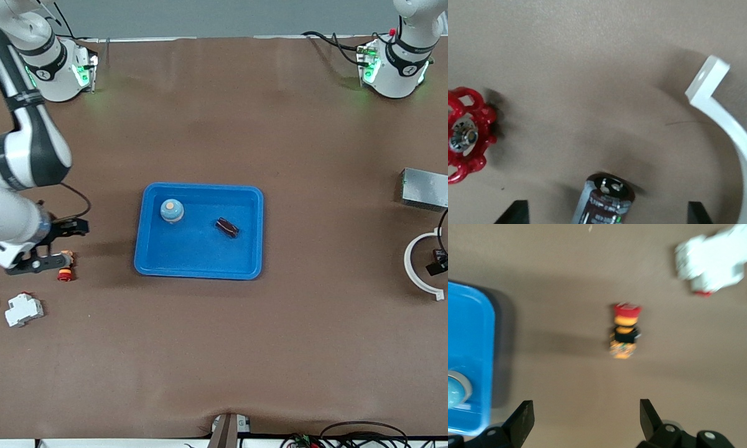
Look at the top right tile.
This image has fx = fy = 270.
Estimate the straight-line distance from the gripper tips to the dark capacitor at (600, 219). (in m)
Answer: 0.012 metres
The red valve handwheel at (451, 135): lateral and vertical shift needed to align the TCP? (in m)
Answer: Left 0.071 metres and up 0.055 metres
